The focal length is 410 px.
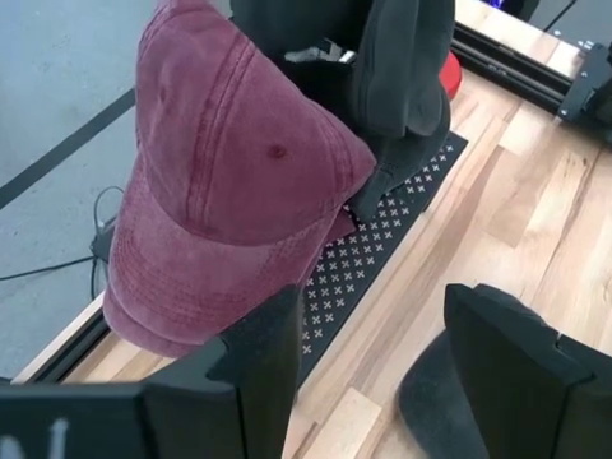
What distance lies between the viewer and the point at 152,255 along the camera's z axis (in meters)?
0.271

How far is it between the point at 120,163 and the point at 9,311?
23.58 inches

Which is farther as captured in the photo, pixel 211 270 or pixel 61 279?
pixel 61 279

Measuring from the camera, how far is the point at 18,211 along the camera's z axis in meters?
1.488

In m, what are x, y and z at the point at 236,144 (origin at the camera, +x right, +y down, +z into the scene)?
(-0.033, -0.040, 0.201)

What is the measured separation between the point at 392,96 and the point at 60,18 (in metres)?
2.195

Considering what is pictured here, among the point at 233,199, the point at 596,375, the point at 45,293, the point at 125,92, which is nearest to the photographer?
the point at 596,375

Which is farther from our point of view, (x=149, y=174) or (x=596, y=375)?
(x=149, y=174)

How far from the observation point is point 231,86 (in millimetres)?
188

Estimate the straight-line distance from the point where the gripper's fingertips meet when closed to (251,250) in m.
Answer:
0.159

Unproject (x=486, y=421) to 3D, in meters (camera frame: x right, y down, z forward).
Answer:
(0.037, 0.039, 0.081)

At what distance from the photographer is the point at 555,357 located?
63 mm

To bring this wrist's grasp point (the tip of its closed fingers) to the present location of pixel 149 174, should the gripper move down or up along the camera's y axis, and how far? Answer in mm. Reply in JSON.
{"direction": "up", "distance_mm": 52}

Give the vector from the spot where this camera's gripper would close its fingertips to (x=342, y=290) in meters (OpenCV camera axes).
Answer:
(0.013, 0.033, 0.251)

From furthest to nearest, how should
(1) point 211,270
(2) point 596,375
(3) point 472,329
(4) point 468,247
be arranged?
(4) point 468,247
(1) point 211,270
(3) point 472,329
(2) point 596,375

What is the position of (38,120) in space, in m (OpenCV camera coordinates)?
(-1.027, -0.420, 1.673)

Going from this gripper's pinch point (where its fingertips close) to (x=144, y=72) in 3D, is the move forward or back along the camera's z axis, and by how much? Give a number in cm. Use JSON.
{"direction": "forward", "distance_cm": 9.4}

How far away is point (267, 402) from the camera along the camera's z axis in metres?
0.073

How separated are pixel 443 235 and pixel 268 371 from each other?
505 millimetres

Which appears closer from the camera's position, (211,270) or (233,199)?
(233,199)

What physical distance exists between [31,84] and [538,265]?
1981 millimetres

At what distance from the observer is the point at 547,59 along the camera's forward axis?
0.699m

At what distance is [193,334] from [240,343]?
224 millimetres

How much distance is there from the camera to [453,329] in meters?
0.098

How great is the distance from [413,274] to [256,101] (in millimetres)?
377

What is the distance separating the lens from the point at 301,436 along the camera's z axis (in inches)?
16.89

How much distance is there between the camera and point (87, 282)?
1369 mm
